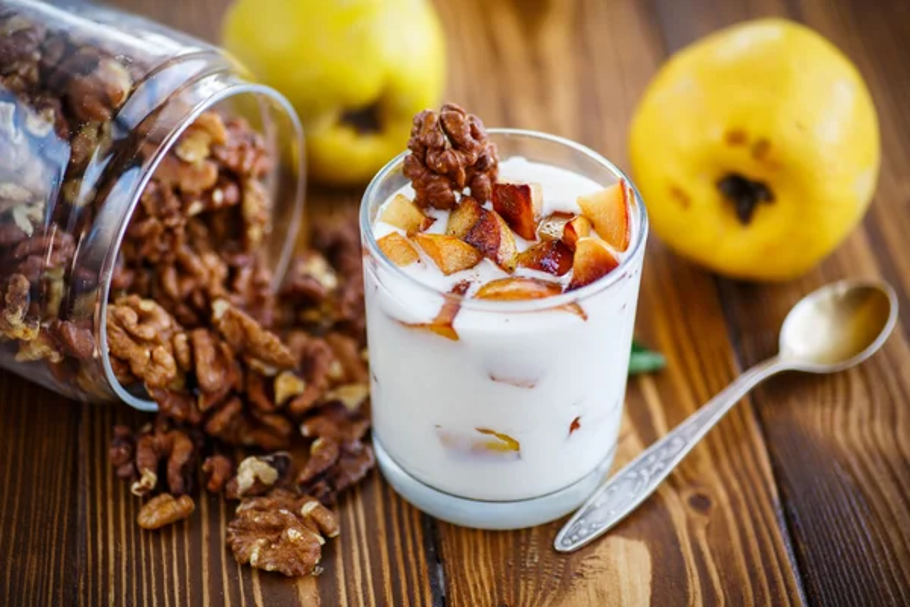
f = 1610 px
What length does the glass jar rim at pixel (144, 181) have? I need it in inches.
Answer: around 3.6 inches
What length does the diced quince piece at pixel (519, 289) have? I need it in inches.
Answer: around 0.8 inches
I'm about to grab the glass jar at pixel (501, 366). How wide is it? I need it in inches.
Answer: around 2.6 inches
